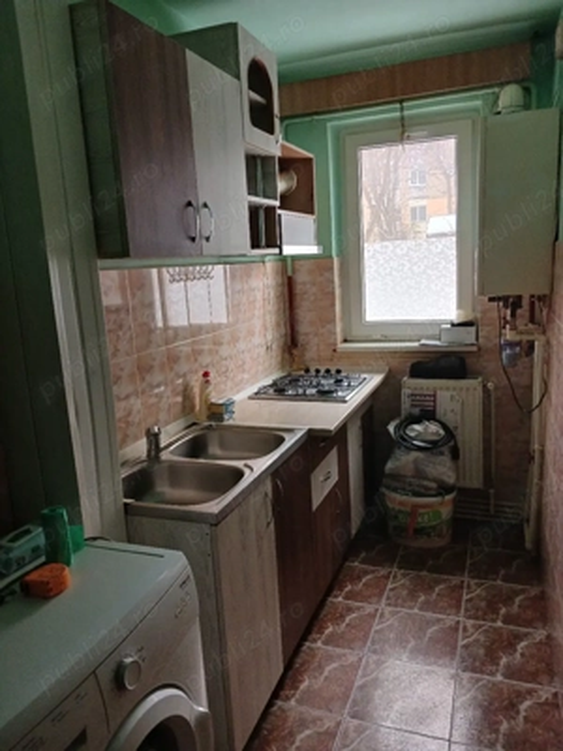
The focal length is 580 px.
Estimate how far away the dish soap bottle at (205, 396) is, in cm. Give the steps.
Opposite edges: (206, 370), (202, 422)
Real size ~ 22.2 cm
Size in pixels = sqrt((206 - 202)**2 + (422 - 370)**2) = 52 px
Distance from the camera = focal length * real size / size in pixels = 580 * 22.2 / 52 = 247.6 cm
